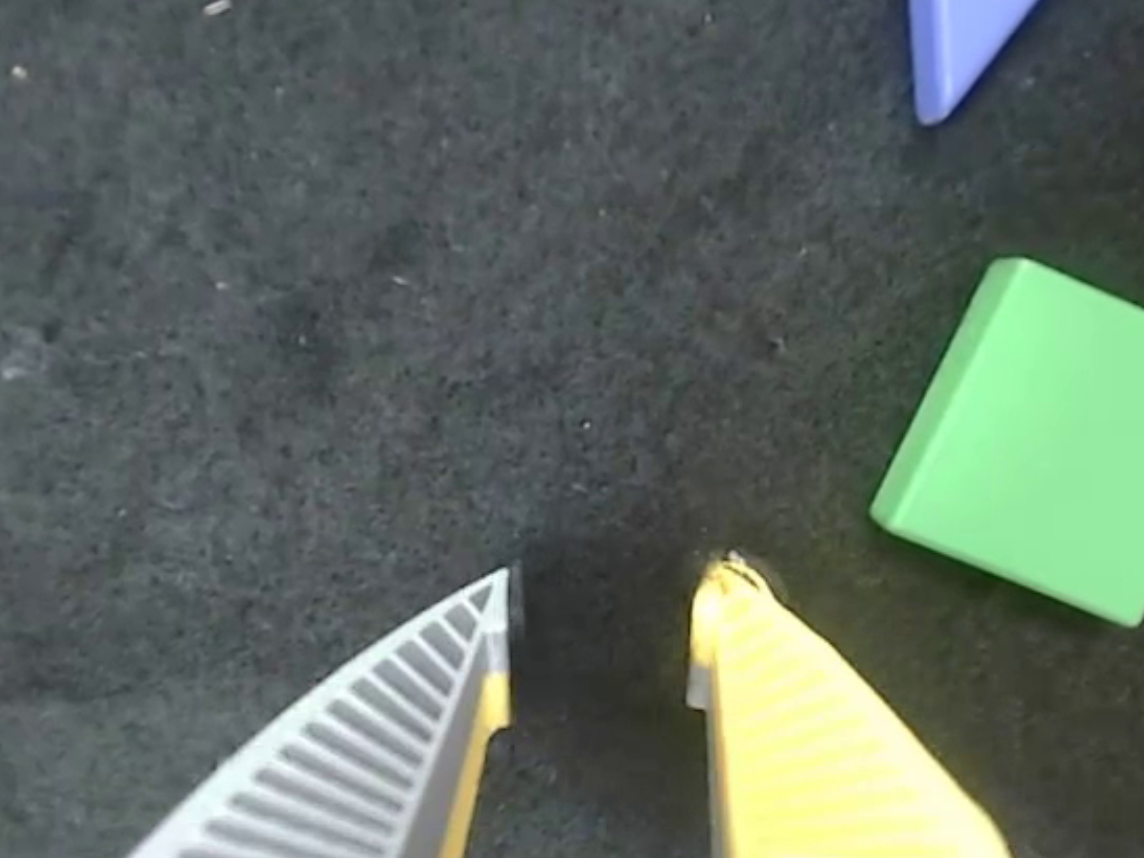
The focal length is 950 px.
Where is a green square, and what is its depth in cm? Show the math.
Pixel: (1067, 436)
Opposite edges: (1012, 579), (1133, 304)
Span in pixels = sqrt((1133 - 1012)**2 + (579 - 304)**2) = 300 px
True span ~ 3.9 cm
Depth = focal length * true span / span in pixels = 950 * 3.9 / 300 = 12.3 cm
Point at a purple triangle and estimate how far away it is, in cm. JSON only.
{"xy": [973, 24], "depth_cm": 11.8}
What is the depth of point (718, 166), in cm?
12.9
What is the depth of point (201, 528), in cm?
14.4
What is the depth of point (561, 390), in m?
0.136
